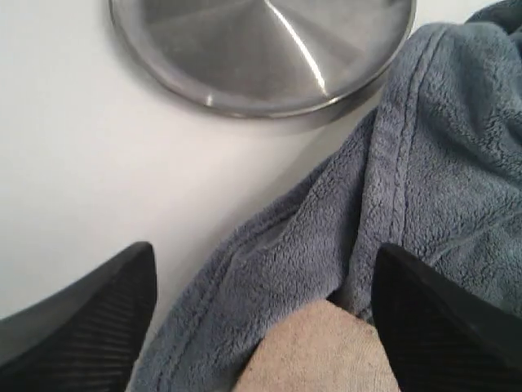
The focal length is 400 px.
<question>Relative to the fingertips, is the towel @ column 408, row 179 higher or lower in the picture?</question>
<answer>higher</answer>
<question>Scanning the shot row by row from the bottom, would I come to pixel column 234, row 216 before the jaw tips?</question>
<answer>no</answer>
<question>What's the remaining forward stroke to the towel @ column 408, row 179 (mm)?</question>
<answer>approx. 117 mm</answer>
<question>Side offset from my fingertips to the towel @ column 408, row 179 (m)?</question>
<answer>right 0.085 m</answer>
